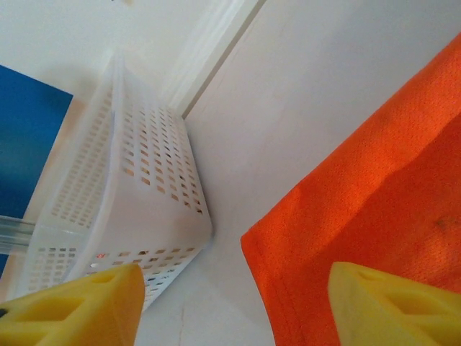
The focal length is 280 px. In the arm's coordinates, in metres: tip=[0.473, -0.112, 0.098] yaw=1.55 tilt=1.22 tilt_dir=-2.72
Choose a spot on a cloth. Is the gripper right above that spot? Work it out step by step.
Cloth: at (389, 217)
Spot straight below the gripper: (358, 299)
Offset right in the image ≈ 0.029 m
Offset up in the image ≈ 0.031 m
Image right, in the arm's axes = (cos(yaw), sin(yaw)) = (cos(1.55), sin(1.55)) = (0.021, 1.000)
Image up, in the arm's axes = (-sin(yaw), cos(yaw)) = (-1.000, 0.021)
Move = offset right × image right + offset up × image up = 0.029 × (0.021, 1.000) + 0.031 × (-1.000, 0.021) = (-0.030, 0.030) m
Target = tip + move = (0.473, -0.112) + (-0.030, 0.030) = (0.443, -0.082) m
Distance to move = √((-0.030)² + 0.030²) = 0.042 m
Lined up (within 0.02 m)? 0.042 ≥ 0.02, so no
